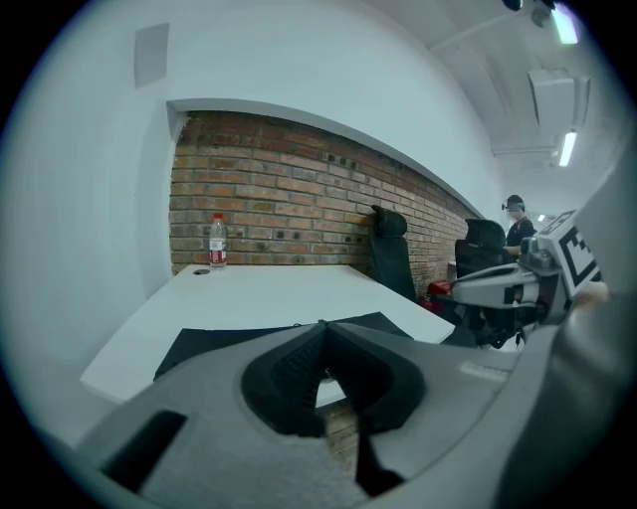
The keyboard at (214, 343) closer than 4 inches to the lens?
no
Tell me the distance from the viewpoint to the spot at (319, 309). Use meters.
Approximately 0.384 meters.
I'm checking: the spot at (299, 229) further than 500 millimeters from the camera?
yes
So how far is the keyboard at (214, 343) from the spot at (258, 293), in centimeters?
They're about 22.1 centimeters apart.
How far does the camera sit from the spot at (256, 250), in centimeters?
Close to 64.9 centimeters.
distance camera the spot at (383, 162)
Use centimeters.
Around 81.3 centimeters.
